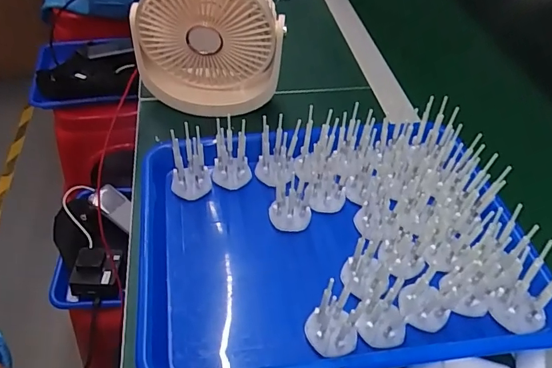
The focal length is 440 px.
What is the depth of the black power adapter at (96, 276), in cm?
73.1
